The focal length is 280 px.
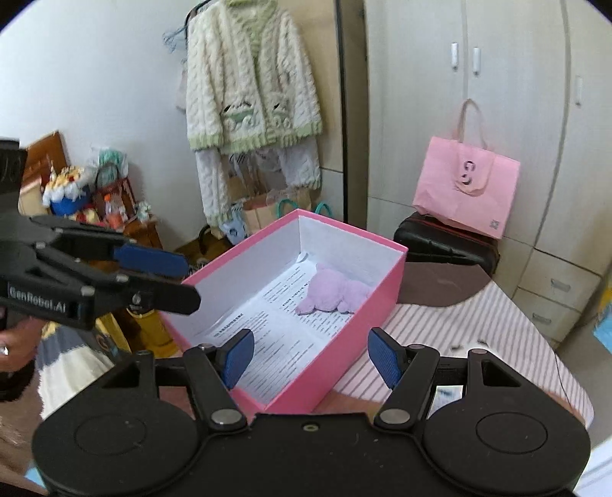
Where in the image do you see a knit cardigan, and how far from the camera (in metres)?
(253,77), 0.863 metres

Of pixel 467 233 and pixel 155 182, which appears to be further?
pixel 155 182

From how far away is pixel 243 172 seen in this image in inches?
62.15

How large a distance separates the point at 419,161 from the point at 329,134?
47.0cm

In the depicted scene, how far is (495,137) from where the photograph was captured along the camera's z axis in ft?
2.30

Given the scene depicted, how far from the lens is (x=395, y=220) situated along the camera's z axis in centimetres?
112.2

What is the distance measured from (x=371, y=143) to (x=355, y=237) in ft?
2.40

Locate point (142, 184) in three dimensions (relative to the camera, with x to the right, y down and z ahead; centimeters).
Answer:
(-90.7, -46.6, 130.7)

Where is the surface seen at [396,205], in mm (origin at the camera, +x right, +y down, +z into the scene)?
(343, -257, 1083)

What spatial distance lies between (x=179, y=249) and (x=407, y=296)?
1547 millimetres

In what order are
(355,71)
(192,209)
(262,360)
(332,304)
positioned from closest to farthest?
(262,360) → (332,304) → (355,71) → (192,209)

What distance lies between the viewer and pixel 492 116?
66.9cm

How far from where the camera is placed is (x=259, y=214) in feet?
4.00

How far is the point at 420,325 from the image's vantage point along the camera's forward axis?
1.342ft

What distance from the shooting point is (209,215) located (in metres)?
1.12

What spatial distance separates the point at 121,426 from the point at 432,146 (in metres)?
0.98

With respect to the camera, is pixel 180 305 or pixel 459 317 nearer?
pixel 180 305

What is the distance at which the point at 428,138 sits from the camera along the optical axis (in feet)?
2.79
